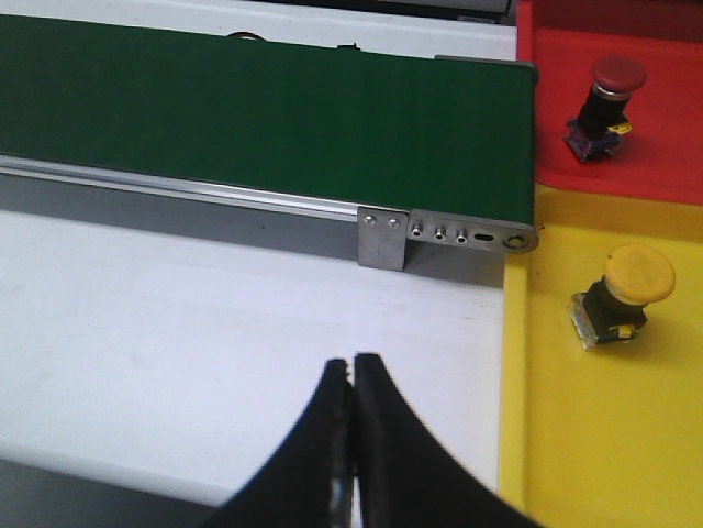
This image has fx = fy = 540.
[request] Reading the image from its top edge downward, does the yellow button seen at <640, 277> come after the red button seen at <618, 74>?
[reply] Yes.
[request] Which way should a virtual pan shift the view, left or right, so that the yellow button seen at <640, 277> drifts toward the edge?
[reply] Left.
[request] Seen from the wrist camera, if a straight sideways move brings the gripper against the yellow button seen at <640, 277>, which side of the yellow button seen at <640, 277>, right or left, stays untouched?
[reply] Right.
